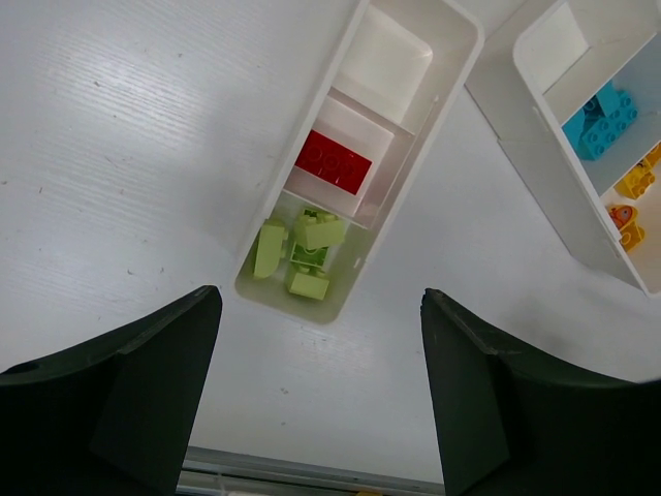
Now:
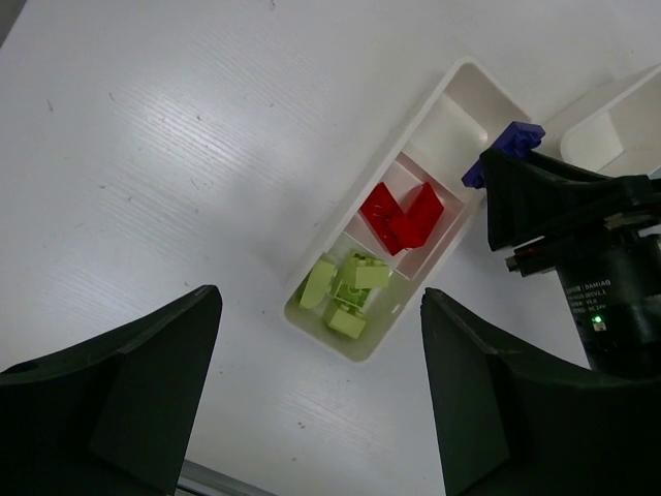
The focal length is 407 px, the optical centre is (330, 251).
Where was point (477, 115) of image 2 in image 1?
[419, 30]
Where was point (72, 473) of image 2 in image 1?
on the gripper
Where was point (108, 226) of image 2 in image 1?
[25, 225]
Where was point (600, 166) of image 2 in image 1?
[564, 69]
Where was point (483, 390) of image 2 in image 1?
on the gripper
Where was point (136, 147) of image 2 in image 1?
[32, 130]
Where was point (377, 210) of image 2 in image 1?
[317, 158]
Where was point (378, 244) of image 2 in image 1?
[330, 195]
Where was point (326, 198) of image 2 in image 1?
[264, 154]
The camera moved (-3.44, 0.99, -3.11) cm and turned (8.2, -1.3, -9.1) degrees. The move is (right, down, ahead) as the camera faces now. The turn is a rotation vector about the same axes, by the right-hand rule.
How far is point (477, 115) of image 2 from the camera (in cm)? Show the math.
In image 1: (419, 30)
Lens distortion: small
Without the rotation = (419, 30) rotated by (-8.2, 1.3, 9.1) degrees = (451, 115)
Parallax in x = 451 − 477 = -26 px
Pixels from centre = 451 − 330 = 121 px
Depth = (focal length × move right − pixels from centre × move ahead) ÷ parallax = (407 × (-3.44) − 121 × (-3.11)) ÷ (-26) = (-1400.08 − (-376.31)) ÷ (-26) = -1023.77 ÷ (-26) = 39.4 cm
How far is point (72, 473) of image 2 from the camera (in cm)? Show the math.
In image 1: it moves with the camera, so can't triangulate
Estimated depth ≈ 7.3 cm
